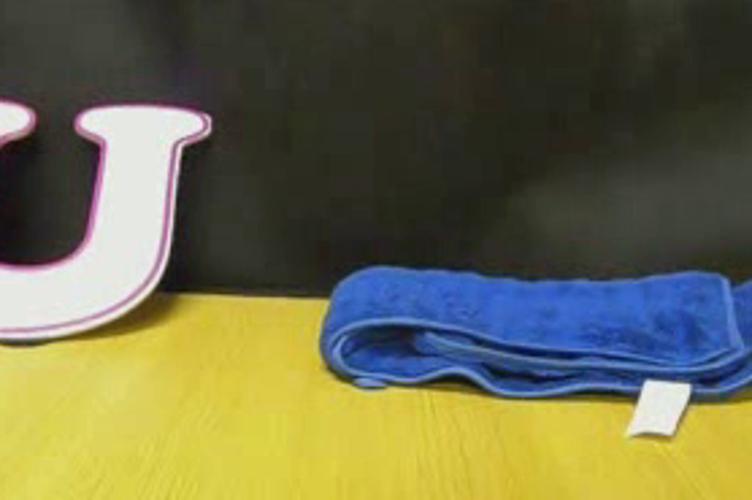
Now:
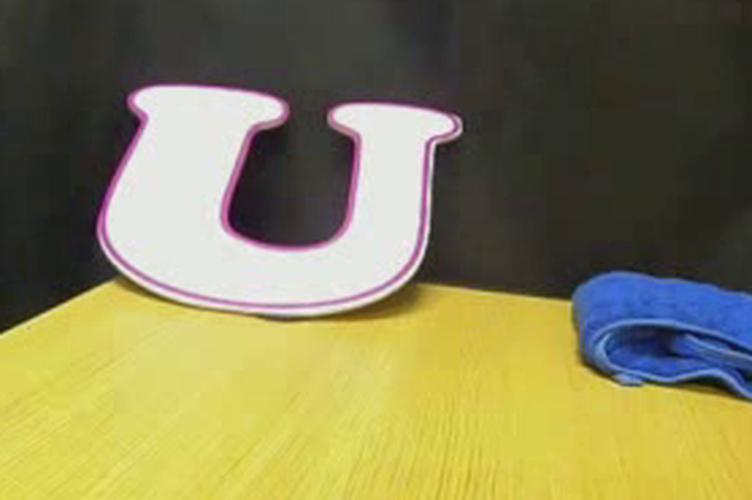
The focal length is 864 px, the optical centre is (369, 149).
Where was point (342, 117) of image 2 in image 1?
[89, 122]
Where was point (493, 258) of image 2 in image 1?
[243, 261]
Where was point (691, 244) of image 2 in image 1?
[453, 230]
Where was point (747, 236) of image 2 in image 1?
[513, 217]
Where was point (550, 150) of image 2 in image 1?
[297, 144]
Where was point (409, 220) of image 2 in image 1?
[153, 228]
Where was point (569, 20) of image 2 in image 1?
[302, 11]
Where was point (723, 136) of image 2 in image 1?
[474, 117]
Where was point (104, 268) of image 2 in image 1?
out of view
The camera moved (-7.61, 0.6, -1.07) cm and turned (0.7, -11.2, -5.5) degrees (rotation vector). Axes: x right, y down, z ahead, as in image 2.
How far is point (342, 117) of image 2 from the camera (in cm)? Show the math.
In image 1: (89, 122)
Lens distortion: too large to triangulate
Depth by eye ≈ 78.6 cm
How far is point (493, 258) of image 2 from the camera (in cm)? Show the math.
In image 1: (243, 261)
Lens distortion: too large to triangulate
Depth by eye ≈ 78.2 cm
